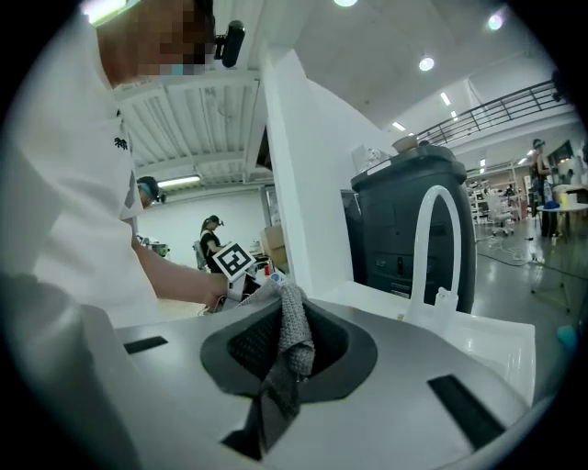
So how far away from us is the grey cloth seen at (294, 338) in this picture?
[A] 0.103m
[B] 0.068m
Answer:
[B]
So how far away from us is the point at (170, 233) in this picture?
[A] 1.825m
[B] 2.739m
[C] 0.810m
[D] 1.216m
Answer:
[B]
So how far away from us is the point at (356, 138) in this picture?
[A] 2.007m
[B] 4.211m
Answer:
[A]
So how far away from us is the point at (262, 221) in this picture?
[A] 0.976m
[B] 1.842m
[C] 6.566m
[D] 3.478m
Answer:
[D]
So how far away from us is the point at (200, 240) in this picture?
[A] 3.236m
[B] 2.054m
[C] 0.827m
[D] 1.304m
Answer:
[B]
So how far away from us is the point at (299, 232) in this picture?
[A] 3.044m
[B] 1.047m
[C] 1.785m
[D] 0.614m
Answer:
[D]
